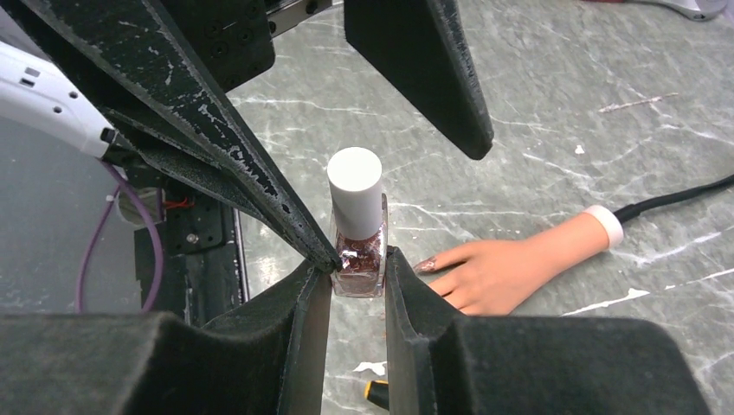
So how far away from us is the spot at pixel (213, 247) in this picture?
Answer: That's 0.456 meters.
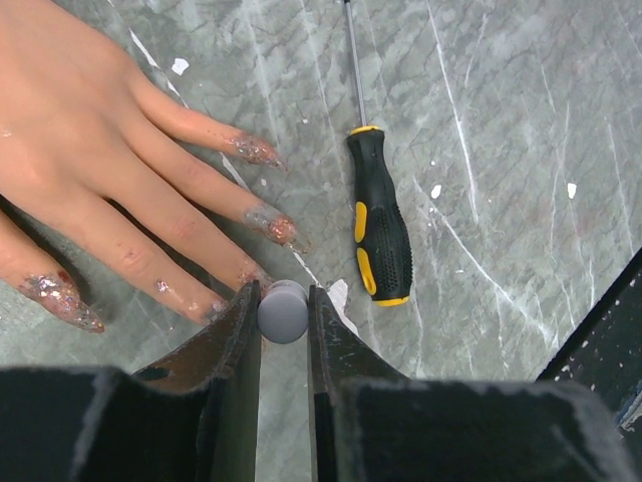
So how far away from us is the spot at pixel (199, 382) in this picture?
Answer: That's 0.069 meters.
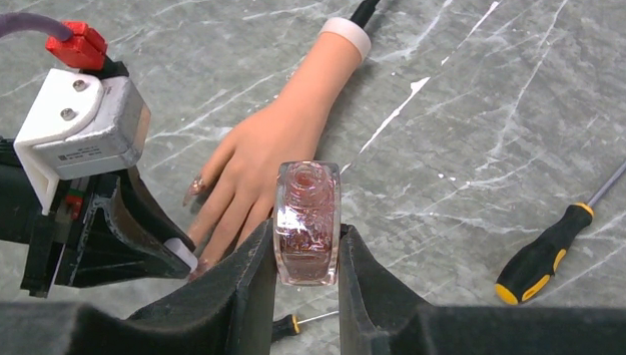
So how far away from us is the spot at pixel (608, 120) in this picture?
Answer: That's 0.377 meters.
